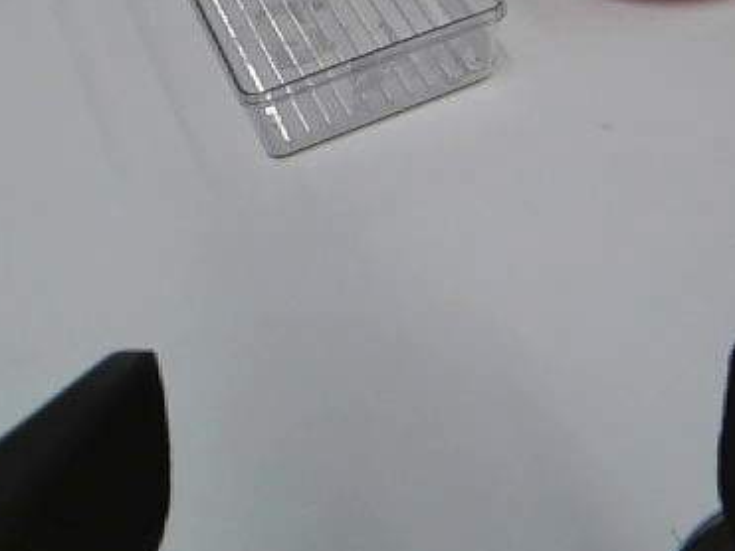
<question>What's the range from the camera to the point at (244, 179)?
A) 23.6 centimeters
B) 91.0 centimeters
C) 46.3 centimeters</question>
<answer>C) 46.3 centimeters</answer>
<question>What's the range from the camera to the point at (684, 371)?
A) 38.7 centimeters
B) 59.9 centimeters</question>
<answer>A) 38.7 centimeters</answer>
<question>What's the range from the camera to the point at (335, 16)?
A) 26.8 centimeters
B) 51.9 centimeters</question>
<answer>B) 51.9 centimeters</answer>
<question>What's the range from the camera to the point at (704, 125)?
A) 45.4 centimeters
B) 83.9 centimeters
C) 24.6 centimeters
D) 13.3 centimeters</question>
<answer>A) 45.4 centimeters</answer>
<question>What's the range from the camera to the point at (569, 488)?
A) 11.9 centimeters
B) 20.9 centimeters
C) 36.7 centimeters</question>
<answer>C) 36.7 centimeters</answer>
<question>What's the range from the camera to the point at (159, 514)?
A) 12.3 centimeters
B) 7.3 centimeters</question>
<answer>A) 12.3 centimeters</answer>
